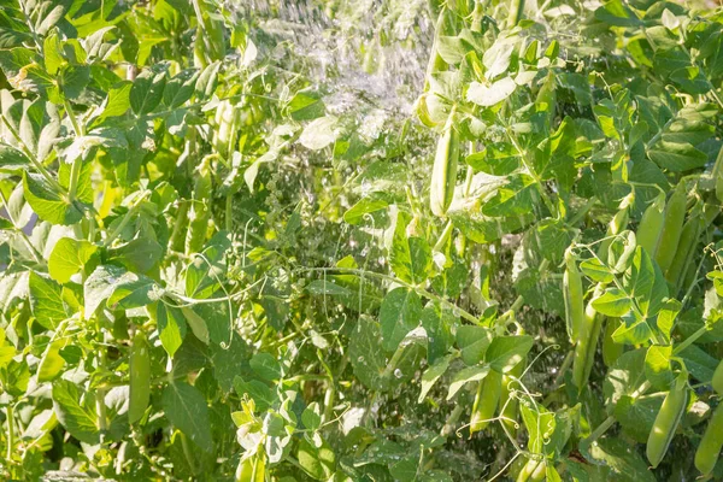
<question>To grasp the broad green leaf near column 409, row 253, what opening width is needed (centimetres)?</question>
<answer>2.9</answer>
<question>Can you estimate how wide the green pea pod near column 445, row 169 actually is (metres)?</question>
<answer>0.016</answer>
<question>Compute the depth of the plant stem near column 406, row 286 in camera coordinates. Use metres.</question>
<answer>1.028</answer>
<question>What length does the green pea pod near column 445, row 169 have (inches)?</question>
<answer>3.0</answer>
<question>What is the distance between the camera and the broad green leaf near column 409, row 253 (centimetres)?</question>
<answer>101.5</answer>
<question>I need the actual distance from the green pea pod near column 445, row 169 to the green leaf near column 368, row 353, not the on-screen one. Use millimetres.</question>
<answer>162</answer>
